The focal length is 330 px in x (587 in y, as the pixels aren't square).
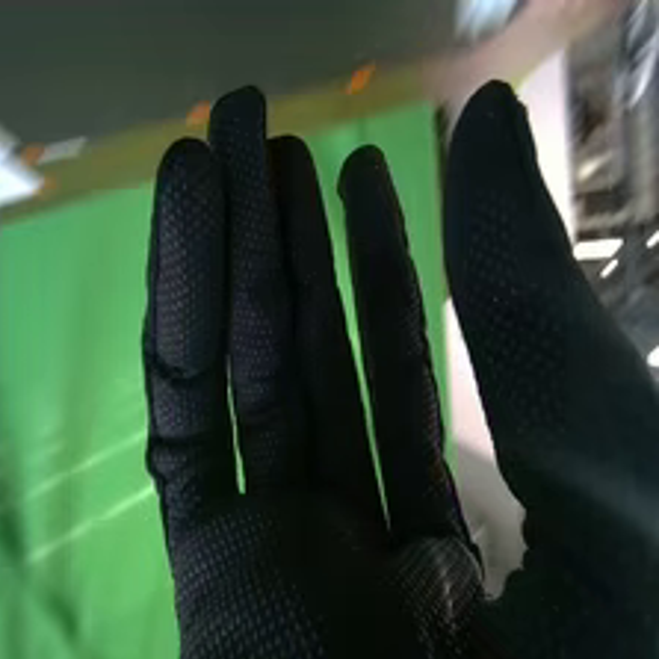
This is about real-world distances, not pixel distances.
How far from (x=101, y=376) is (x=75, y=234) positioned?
26.8cm

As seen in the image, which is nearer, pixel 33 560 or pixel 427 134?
pixel 33 560

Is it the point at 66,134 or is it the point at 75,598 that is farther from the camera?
the point at 75,598

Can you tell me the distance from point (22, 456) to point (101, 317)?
1.059 feet

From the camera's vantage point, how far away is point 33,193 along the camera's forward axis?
0.282 m

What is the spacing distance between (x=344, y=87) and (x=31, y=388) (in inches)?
47.38

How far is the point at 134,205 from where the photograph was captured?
111.0cm

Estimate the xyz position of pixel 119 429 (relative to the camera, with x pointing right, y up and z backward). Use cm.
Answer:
(-71.6, -19.3, -113.5)

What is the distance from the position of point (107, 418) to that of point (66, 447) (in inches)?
4.90

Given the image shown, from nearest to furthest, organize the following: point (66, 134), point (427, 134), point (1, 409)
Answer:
point (66, 134) → point (1, 409) → point (427, 134)

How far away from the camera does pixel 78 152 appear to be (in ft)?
0.837

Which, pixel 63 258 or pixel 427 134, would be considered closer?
pixel 63 258

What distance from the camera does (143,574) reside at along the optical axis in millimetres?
1184

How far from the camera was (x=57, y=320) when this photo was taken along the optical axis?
1.054 metres

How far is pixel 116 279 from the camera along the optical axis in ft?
3.632

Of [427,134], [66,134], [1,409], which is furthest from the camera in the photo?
[427,134]

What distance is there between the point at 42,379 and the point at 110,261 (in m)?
0.286

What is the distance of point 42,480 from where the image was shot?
1056 millimetres

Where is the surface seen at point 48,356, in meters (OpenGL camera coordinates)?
(-0.887, -0.047, -1.050)

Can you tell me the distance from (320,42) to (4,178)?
245 mm

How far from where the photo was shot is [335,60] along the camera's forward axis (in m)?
0.278

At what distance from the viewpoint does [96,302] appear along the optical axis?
3.575 ft

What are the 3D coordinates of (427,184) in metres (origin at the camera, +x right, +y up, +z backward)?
(0.423, 0.353, -1.443)
